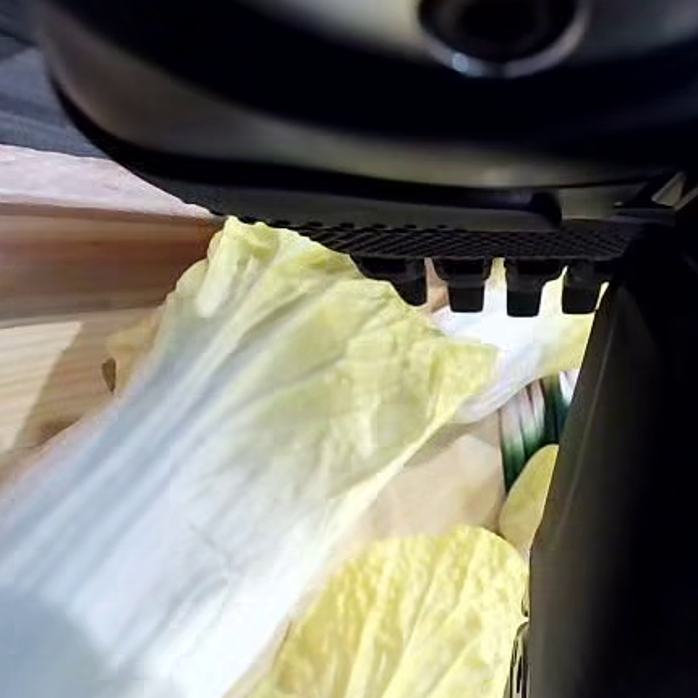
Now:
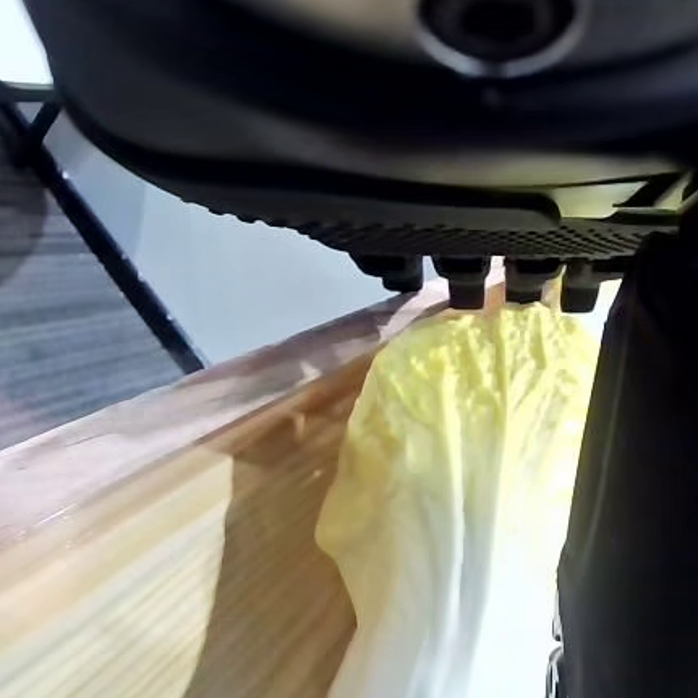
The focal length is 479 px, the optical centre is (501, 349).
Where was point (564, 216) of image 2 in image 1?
on the gripper
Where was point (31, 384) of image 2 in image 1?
out of view
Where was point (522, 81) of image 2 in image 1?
on the gripper
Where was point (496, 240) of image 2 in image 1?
on the gripper
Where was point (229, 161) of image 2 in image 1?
on the gripper
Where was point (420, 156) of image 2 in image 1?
on the gripper
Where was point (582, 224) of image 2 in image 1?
on the gripper
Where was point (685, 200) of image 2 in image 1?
on the gripper
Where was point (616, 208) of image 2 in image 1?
on the gripper
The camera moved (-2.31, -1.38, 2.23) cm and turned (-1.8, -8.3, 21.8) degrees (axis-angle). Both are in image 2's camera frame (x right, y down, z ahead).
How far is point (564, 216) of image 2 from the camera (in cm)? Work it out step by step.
Same point in image 1: it moves with the camera, so can't triangulate
Depth by eye ~ 6.0 cm
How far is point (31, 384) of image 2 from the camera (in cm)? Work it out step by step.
Same point in image 1: out of view, so can't triangulate
Depth by eye ~ 66.9 cm
